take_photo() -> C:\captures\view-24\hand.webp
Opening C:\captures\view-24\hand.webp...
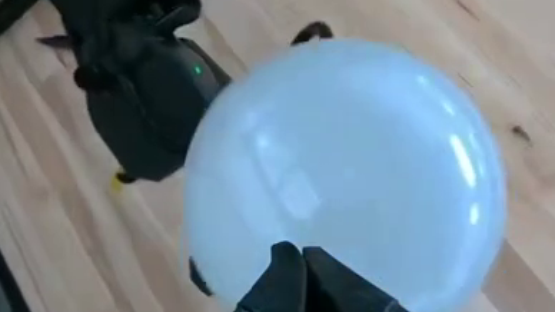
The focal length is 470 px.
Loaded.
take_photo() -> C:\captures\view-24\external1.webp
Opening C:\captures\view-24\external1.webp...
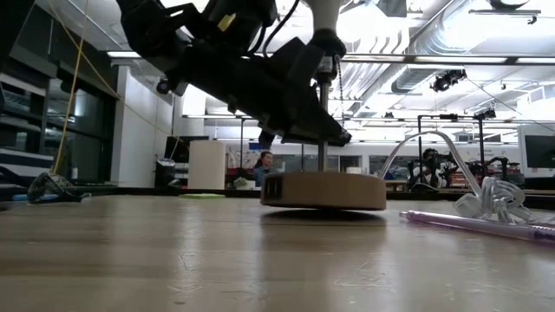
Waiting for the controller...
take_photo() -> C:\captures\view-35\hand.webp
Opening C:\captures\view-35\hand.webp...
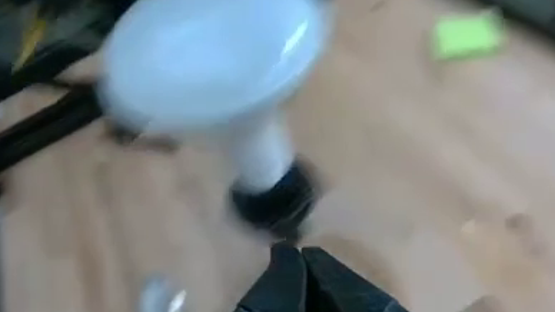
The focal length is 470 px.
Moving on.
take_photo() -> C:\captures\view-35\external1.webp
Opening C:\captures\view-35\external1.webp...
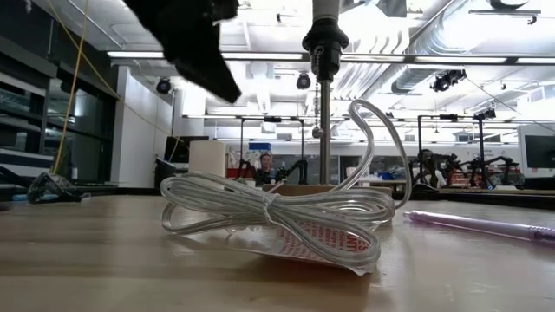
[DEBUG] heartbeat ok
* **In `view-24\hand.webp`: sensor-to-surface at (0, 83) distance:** 569 mm.
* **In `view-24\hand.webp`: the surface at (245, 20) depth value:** 507 mm.
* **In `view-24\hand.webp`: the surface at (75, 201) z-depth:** 512 mm.
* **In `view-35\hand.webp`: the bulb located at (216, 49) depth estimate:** 285 mm.
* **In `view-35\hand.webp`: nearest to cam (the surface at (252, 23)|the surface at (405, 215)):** The surface at (252, 23).
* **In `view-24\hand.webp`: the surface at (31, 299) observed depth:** 500 mm.
